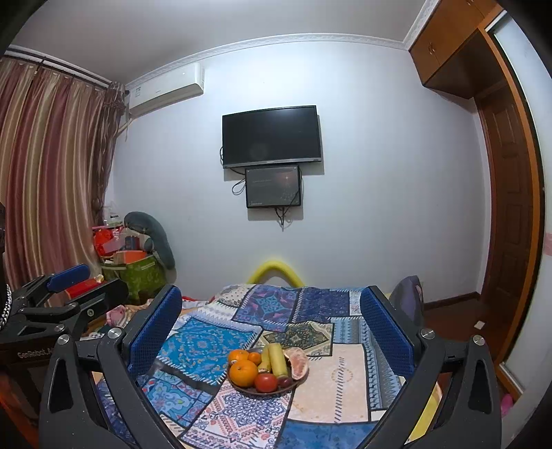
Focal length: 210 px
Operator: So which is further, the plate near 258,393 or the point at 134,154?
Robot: the point at 134,154
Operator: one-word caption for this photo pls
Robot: Bedroom
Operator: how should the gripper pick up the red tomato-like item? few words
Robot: Gently, with light grip force
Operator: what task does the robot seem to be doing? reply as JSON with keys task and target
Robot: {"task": "reaching toward a plate of produce, possibly to pick an item", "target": "unclear"}
